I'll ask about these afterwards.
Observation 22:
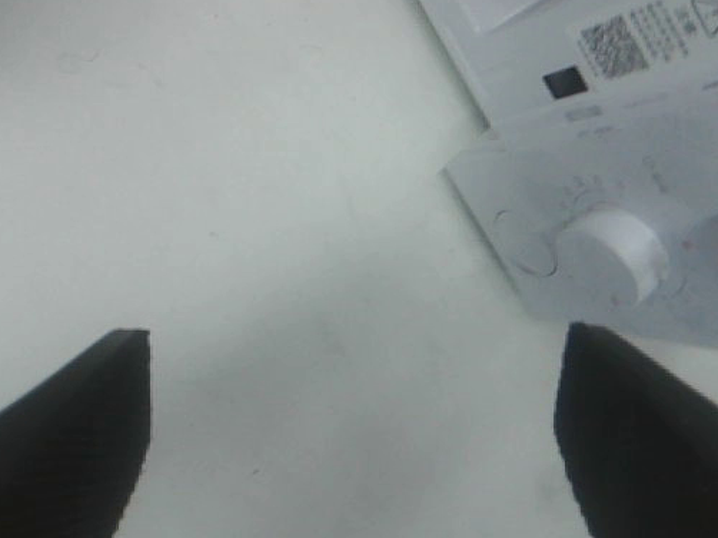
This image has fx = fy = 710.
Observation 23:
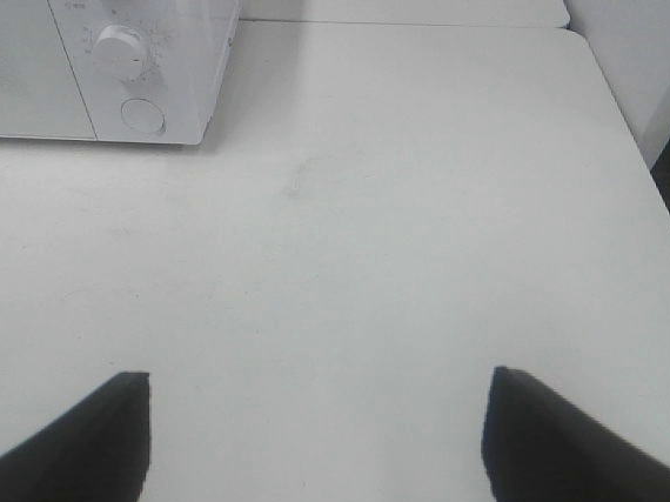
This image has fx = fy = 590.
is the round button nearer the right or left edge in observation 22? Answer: right
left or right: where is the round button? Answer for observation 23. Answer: left
